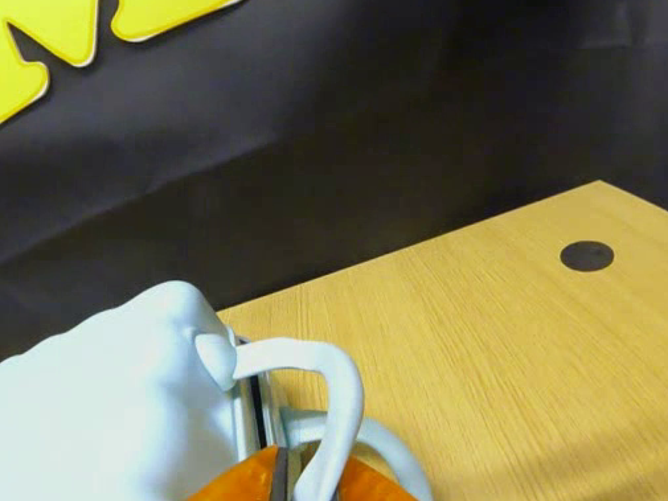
How far does the spot at 402,15 lie from the point of view of this shot? Use cm. Leave out the unit.

33.1

Say whether the spot at 564,308 is located less than 60 cm from the camera that shot this.

Yes.

depth of the spot at 554,159 relative to the spot at 273,447, how much more
Use cm. Leave out the unit.

28.0

What depth does the camera see the spot at 591,468 at? Use cm. Leave out the unit.

18.5

Say whether the spot at 225,452 is located less than 20 cm from the camera that shot this.

Yes.

